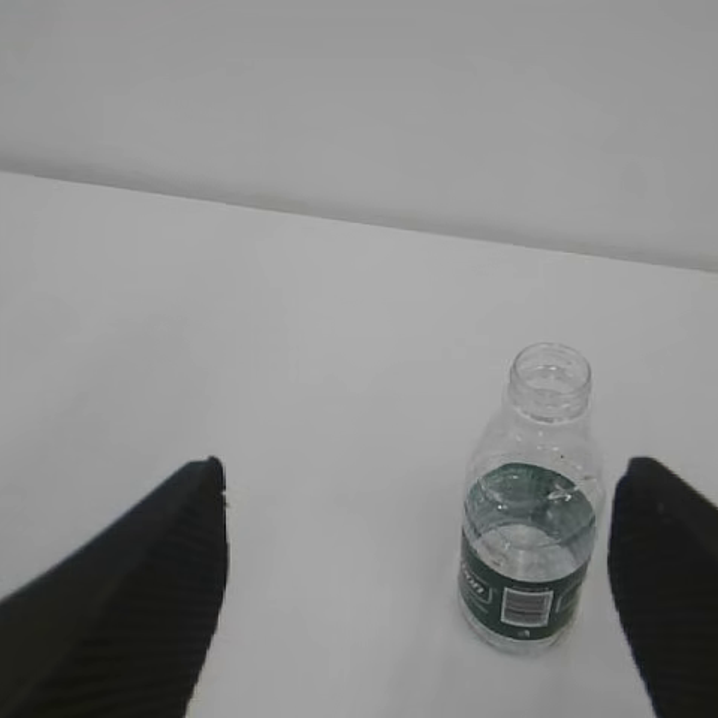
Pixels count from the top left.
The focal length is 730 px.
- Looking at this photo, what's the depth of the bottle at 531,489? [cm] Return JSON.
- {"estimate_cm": 28.8}
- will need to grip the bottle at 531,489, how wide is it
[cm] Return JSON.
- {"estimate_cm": 5.6}
